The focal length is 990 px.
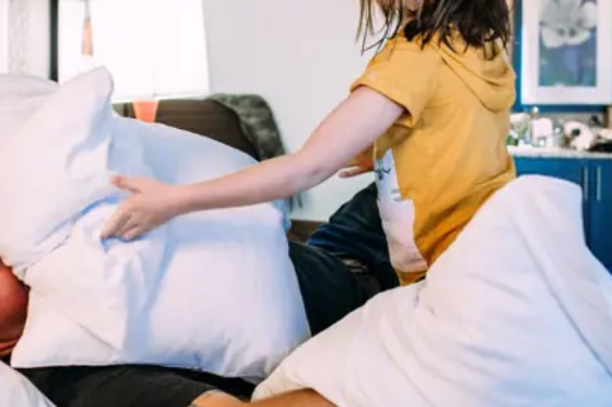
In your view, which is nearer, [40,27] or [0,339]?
[0,339]

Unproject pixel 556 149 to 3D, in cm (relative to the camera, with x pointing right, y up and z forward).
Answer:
(120, 26, 479)

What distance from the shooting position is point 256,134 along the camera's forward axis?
3.35 meters

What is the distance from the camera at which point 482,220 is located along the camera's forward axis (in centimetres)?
105

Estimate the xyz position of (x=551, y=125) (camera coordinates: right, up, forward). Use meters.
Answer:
(1.25, 0.40, 5.09)

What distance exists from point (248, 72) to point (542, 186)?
2913mm

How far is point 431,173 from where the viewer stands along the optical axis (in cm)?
148

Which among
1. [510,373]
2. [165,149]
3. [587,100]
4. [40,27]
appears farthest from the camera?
[587,100]

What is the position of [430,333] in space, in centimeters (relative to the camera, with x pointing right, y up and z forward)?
(13, -14, 105)

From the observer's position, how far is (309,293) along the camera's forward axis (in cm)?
158

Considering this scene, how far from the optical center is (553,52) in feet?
16.7

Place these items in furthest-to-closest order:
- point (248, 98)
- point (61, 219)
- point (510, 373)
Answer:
point (248, 98) → point (61, 219) → point (510, 373)

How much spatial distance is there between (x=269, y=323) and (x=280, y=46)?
8.77 ft

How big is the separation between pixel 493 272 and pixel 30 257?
0.56 metres

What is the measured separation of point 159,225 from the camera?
1215mm

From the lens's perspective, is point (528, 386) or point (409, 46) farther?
point (409, 46)

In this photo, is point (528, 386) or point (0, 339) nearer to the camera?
point (528, 386)

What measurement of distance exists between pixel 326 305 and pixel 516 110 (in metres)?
3.80

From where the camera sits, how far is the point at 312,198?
3899 mm

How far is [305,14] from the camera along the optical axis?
152 inches

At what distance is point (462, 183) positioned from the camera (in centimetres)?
148

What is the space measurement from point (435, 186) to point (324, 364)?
1.49 feet

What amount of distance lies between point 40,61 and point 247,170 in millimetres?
1442
